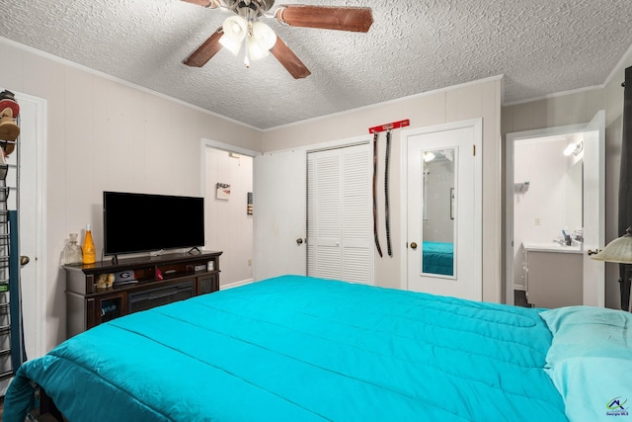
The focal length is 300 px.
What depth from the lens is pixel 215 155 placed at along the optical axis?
4.77 metres

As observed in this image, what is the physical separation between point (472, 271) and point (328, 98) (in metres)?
2.27

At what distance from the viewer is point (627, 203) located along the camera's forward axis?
220 cm

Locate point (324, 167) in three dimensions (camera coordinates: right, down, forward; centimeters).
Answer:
(11, -55, 382)

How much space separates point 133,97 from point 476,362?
336 cm

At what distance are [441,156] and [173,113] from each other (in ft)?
9.33

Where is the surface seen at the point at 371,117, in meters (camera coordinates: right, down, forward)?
(0.64, -1.08, 3.47)

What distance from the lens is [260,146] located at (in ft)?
14.3

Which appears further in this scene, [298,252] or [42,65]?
[298,252]

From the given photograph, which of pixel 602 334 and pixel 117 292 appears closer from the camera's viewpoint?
pixel 602 334

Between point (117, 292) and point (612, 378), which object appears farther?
point (117, 292)

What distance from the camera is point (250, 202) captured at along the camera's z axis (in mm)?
5438

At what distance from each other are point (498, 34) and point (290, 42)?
1.44 meters

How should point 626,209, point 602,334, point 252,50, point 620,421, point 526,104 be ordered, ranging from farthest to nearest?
point 526,104, point 626,209, point 252,50, point 602,334, point 620,421

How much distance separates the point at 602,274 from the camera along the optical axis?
8.76 feet

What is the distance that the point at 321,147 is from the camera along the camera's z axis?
3.82 meters

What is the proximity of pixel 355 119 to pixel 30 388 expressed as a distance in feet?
11.2

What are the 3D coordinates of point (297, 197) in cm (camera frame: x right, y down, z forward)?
(-24, -18, 394)

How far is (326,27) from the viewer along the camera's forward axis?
1598 millimetres

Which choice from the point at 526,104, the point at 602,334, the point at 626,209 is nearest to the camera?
the point at 602,334

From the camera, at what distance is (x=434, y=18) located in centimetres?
192

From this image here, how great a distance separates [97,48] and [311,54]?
1612mm

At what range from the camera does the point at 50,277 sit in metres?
2.36
